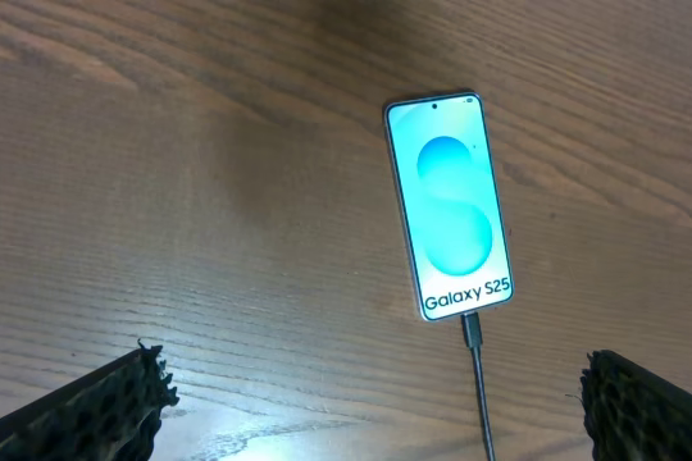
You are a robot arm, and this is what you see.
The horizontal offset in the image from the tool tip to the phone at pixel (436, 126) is 4.7 cm to the right.
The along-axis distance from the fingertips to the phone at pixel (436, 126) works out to 20.6 cm.
